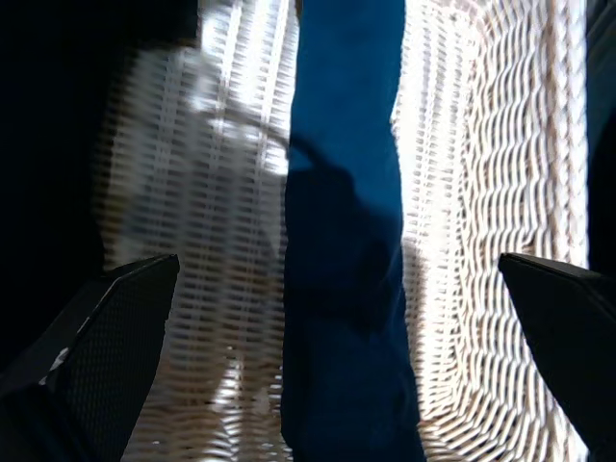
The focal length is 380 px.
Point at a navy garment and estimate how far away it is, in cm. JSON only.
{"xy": [362, 312], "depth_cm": 18.6}
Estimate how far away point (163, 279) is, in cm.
9.6
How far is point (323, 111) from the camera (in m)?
0.189
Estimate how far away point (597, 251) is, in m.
0.231
